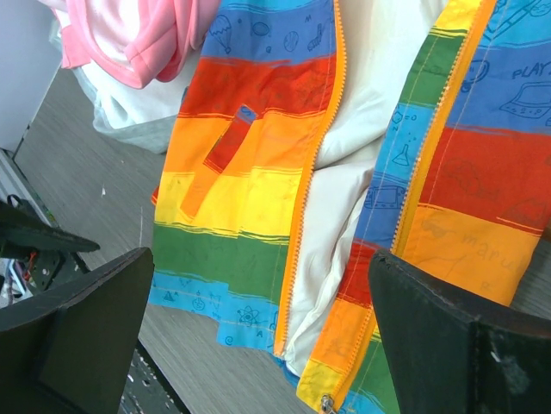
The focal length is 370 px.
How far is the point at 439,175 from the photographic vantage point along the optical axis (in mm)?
243

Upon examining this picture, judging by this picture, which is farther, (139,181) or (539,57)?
(139,181)

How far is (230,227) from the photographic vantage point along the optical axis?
1.197ft

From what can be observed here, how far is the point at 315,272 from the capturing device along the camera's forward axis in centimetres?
28.7

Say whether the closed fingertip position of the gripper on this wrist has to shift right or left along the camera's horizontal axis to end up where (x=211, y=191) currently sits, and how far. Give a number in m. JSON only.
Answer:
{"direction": "left", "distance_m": 0.057}

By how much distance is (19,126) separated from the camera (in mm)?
798

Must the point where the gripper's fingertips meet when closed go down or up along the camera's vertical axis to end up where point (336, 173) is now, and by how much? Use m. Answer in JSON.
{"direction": "up", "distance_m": 0.045}

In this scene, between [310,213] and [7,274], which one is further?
[7,274]

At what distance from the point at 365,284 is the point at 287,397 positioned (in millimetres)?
137

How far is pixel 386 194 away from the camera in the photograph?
0.263 metres

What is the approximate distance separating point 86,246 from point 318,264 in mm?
196

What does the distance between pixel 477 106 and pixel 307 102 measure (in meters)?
0.140

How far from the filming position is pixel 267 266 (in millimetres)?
301

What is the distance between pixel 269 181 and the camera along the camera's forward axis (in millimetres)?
314

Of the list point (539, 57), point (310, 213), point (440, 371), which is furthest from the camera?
point (310, 213)

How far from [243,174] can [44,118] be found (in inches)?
21.66

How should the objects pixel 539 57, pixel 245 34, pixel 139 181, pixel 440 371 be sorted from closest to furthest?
pixel 440 371 < pixel 539 57 < pixel 245 34 < pixel 139 181

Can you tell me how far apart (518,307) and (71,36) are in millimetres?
746

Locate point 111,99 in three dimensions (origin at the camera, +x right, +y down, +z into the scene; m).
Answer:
(-0.238, -0.156, 0.534)

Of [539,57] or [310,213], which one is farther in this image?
[310,213]

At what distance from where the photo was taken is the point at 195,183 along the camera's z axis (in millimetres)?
381

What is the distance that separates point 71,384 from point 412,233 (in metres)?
0.223

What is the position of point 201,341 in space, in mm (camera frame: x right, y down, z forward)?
(-82, 147, 402)

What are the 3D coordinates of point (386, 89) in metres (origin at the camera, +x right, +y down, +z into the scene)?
(0.082, -0.086, 0.277)

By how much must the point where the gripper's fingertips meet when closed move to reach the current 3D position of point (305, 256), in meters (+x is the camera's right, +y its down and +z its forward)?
(0.030, 0.018, 0.137)

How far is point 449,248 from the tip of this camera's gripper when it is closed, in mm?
155

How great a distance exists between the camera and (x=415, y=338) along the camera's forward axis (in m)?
0.105
